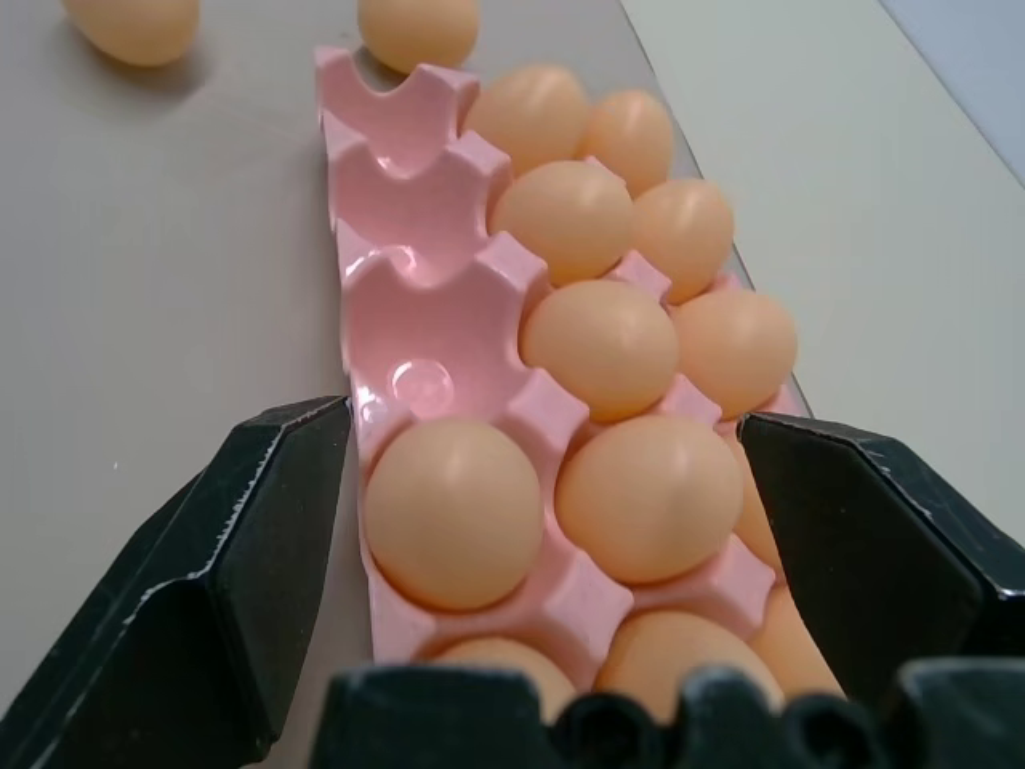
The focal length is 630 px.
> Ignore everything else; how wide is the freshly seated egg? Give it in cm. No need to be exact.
4cm
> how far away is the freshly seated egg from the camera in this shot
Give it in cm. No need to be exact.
12cm
